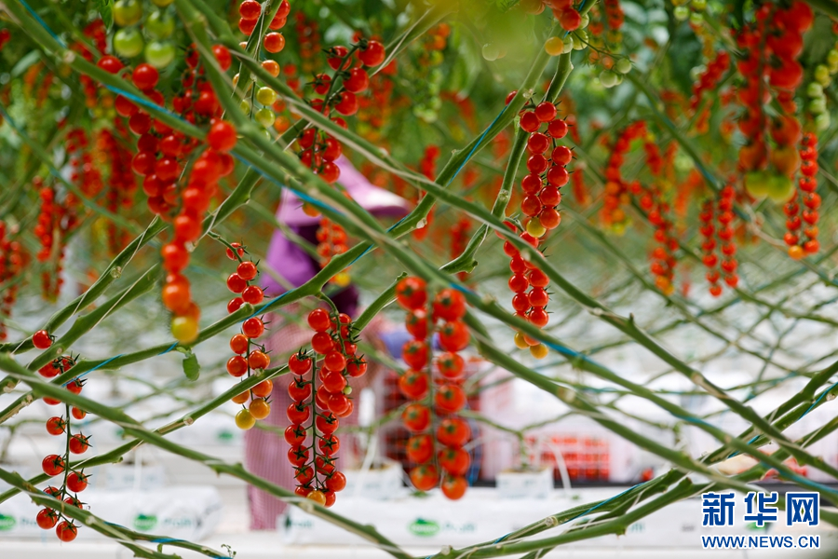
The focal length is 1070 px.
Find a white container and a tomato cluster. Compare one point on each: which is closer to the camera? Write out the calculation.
White container: pixel (525, 484), depth ≈ 228.6 cm
Tomato cluster: pixel (435, 388), depth ≈ 120.6 cm
Comparison: 120.6 < 228.6
Answer: tomato cluster
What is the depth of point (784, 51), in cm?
115.4
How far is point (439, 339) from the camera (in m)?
1.185
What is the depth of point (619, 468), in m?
2.690
